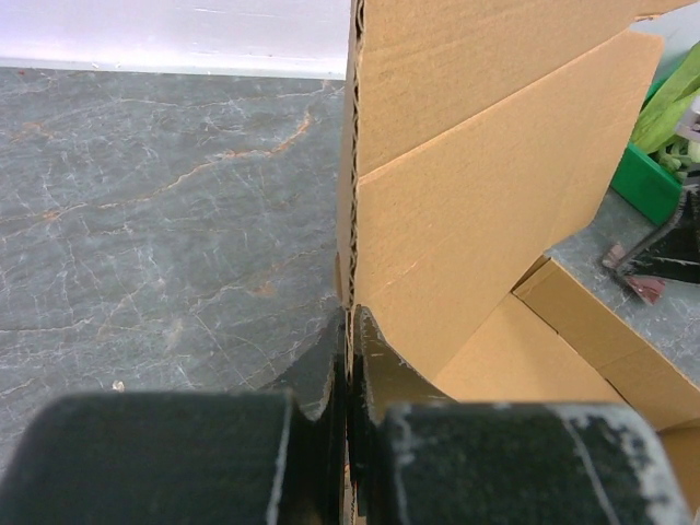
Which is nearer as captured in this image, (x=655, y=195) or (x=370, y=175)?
(x=370, y=175)

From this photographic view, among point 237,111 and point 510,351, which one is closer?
point 510,351

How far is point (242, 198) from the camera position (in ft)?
1.308

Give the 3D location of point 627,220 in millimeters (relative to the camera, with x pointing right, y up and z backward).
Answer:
(335, 54, -527)

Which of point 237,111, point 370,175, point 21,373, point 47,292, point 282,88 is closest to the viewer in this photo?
point 370,175

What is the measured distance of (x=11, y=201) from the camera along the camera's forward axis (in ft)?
1.123

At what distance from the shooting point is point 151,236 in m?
0.357

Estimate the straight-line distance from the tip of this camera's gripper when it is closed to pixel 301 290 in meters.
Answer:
0.224

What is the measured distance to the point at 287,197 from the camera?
413mm

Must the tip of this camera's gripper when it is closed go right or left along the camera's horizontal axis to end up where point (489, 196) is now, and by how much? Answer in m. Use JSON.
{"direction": "right", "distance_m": 0.066}

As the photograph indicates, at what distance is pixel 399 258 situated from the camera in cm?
16.5

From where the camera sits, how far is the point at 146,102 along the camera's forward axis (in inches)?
16.77

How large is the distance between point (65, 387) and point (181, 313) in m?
0.089

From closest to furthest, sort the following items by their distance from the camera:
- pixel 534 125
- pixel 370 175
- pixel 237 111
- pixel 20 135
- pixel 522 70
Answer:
1. pixel 370 175
2. pixel 522 70
3. pixel 534 125
4. pixel 20 135
5. pixel 237 111

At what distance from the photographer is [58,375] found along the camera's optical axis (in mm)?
291

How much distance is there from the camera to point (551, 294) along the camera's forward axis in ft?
1.281

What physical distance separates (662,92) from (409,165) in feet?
1.942

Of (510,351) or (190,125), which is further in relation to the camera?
(190,125)

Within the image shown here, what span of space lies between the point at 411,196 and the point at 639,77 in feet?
0.815

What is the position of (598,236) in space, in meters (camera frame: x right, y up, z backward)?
(0.283, 0.031, -0.498)

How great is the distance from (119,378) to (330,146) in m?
0.297

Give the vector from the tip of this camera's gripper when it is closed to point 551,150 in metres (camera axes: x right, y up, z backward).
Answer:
(0.112, 0.083, -0.091)

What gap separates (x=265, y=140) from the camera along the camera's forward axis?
440 mm

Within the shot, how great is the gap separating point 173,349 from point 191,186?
15.4 centimetres

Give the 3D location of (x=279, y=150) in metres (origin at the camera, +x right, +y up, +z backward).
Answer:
(-0.079, 0.116, -0.439)

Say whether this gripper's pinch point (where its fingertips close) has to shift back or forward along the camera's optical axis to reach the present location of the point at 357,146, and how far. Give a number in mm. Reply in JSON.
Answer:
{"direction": "back", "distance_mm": 29}
